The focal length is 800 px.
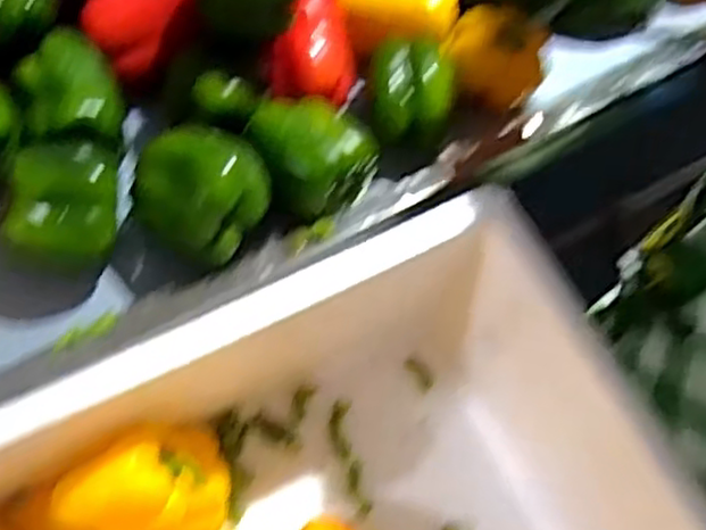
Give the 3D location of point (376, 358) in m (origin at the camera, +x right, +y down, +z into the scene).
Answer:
(0.021, 0.087, 0.764)

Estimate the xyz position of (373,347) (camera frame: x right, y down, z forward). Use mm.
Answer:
(18, 77, 762)

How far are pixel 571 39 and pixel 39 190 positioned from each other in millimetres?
475

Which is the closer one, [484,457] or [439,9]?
[439,9]

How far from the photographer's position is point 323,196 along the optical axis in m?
0.577

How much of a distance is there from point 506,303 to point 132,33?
349 millimetres

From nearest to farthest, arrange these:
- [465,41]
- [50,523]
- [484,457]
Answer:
[50,523] → [465,41] → [484,457]

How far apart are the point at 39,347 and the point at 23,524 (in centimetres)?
13.0

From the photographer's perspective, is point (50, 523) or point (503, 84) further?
point (503, 84)

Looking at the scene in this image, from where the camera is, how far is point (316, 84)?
1.993 ft

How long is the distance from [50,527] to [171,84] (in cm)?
33.1

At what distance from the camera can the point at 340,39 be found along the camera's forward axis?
24.32 inches

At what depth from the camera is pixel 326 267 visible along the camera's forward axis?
0.559m

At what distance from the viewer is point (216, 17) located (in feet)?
1.809

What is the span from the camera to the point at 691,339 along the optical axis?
2.018 feet

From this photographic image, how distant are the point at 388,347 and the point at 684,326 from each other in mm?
256

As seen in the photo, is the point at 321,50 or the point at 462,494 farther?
the point at 462,494

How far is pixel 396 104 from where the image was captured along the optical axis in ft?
1.991

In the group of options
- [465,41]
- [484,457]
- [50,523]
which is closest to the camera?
[50,523]

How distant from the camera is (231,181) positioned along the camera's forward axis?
1.774ft

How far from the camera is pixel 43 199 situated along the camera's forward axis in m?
0.518

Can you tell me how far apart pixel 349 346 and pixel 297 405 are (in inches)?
2.90

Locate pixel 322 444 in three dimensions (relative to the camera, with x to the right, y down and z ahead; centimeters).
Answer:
(-2.8, 15.9, 72.4)
